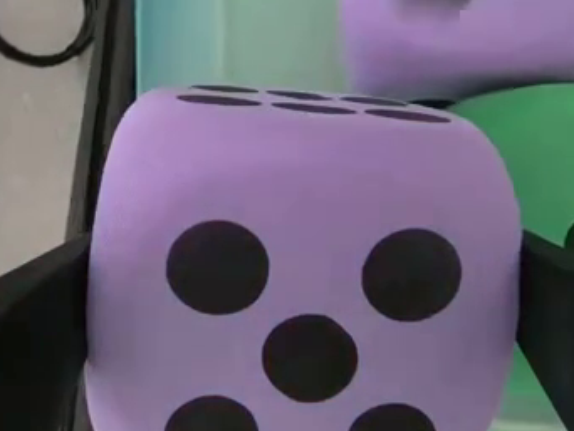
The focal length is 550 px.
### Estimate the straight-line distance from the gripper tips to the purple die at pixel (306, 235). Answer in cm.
2.2 cm

